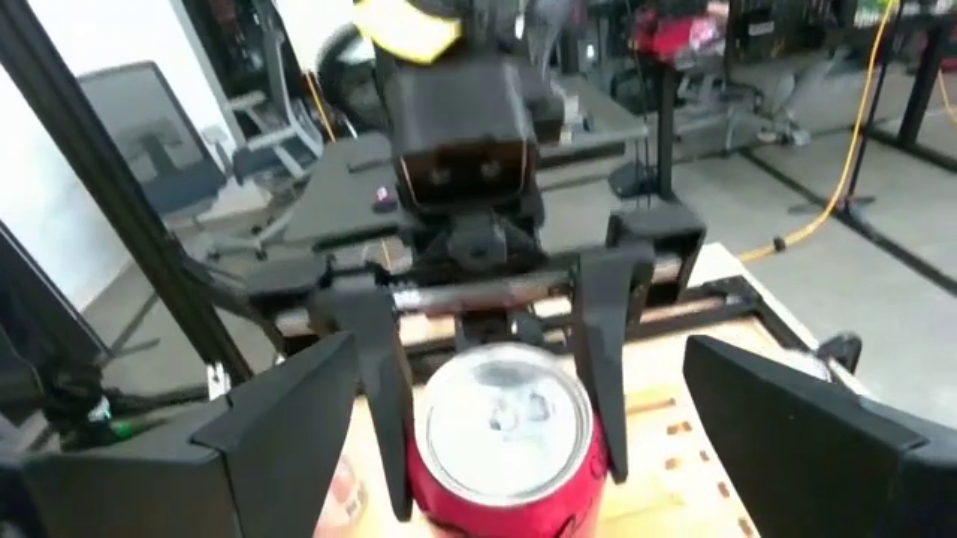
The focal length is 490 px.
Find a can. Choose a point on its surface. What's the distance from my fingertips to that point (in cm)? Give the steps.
Where the fingertips would meet: pixel (534, 351), depth ≈ 10.9 cm
Can: pixel (506, 443), depth ≈ 14.4 cm
Ahead = object depth - fingertip depth = 14.4 - 10.9 = 3.5 cm
Right of the fingertips ≈ -0.5 cm
Down from the fingertips ≈ 3.3 cm
Straight-line distance = √(ahead² + right² + down²) = √(3.5² + (-0.5)² + 3.3²) = 4.8 cm
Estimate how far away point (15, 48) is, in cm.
41.1
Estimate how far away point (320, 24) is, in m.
2.810
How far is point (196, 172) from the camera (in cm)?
281.4
